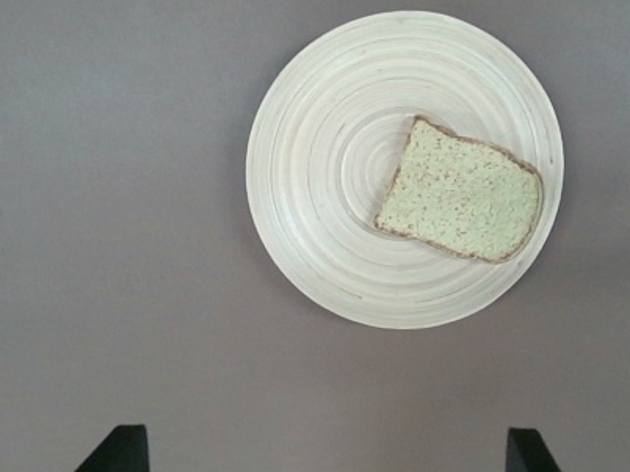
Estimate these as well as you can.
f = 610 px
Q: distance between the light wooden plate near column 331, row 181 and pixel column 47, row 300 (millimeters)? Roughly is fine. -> 326mm
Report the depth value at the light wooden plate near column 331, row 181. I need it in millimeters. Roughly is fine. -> 607mm
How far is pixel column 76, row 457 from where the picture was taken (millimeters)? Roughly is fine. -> 694mm
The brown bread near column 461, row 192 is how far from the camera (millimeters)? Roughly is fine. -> 574mm
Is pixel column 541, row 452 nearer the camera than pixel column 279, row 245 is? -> yes
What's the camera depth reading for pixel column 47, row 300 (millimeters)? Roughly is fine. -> 662mm
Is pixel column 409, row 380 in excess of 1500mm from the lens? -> no
